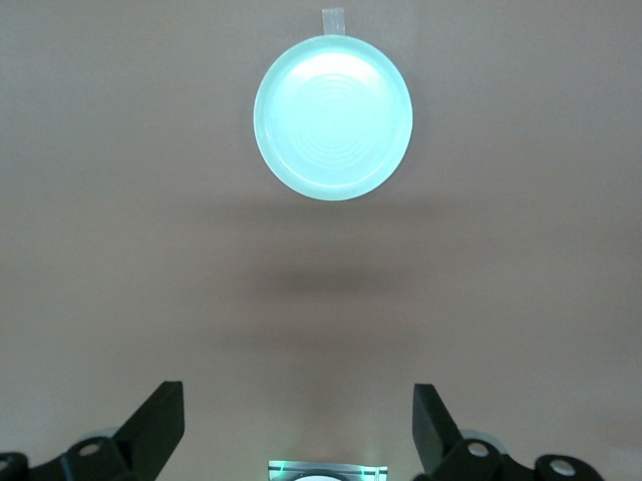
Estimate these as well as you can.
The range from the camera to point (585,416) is 587 millimetres.
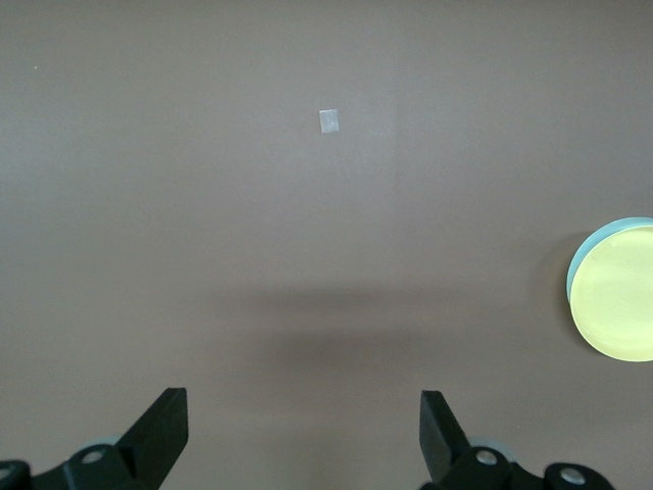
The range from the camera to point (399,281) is 568 millimetres.
